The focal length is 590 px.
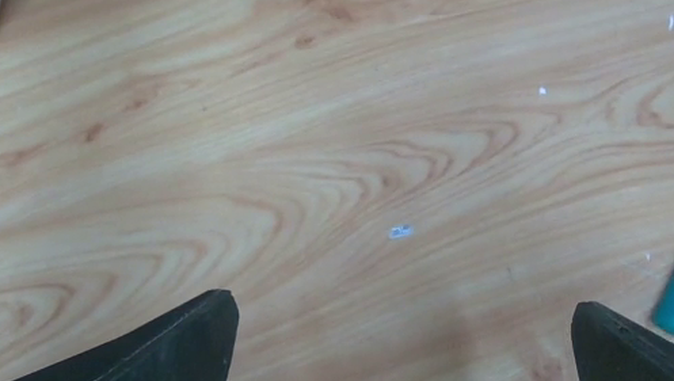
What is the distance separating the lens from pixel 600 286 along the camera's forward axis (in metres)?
0.203

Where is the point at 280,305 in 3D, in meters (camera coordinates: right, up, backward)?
(-0.021, -0.043, -0.220)

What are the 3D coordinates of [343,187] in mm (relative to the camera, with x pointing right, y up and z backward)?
(3, 1, -233)

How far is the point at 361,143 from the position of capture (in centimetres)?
23.8

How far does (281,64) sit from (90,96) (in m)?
0.083

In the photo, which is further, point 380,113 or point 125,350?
point 380,113

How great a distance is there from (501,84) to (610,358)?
0.147 metres

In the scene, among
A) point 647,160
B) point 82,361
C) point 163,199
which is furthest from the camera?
point 163,199

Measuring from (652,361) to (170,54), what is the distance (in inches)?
9.09

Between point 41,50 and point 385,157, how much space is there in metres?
0.162

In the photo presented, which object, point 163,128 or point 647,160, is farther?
point 163,128

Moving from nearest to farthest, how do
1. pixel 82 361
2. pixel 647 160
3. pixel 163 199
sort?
pixel 82 361
pixel 647 160
pixel 163 199

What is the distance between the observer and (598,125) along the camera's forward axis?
0.226 meters

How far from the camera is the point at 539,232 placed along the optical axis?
214 millimetres

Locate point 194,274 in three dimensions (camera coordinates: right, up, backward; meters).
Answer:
(-0.054, -0.033, -0.230)

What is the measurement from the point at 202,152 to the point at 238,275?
0.055 m

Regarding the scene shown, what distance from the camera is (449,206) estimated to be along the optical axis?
0.223 meters

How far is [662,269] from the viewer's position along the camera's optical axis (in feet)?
0.662

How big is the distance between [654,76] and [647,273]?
83 mm

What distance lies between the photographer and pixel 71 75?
0.271 m

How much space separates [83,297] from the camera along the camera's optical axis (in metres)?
0.234

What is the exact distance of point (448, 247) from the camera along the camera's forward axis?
21.8 centimetres

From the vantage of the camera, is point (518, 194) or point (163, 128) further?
point (163, 128)
